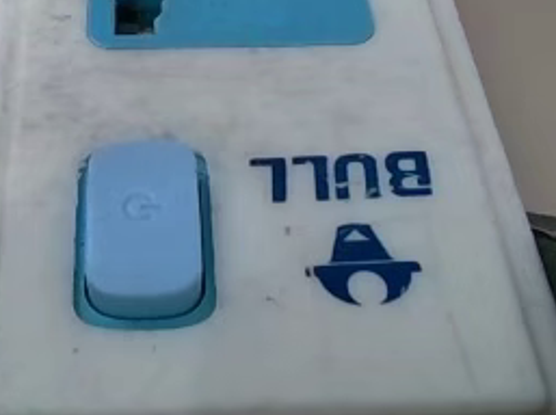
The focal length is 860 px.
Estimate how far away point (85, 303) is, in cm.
7.5
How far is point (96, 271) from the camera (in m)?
0.074
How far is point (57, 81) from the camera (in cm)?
9.1
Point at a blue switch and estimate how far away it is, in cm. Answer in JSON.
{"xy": [143, 210], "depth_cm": 7.7}
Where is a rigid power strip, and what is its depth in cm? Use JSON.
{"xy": [254, 297], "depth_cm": 7.5}
